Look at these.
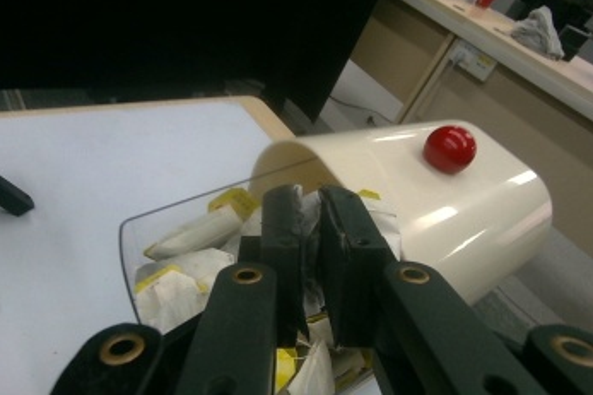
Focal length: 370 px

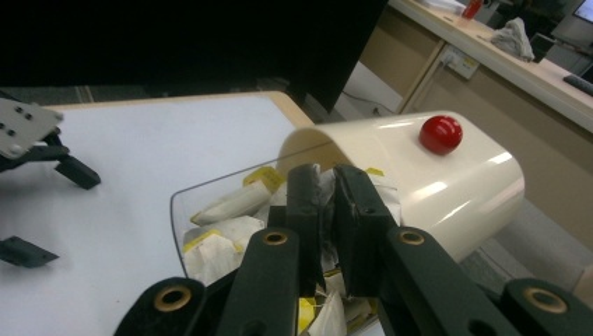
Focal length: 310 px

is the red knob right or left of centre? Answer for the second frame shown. right
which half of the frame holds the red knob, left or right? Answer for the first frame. right
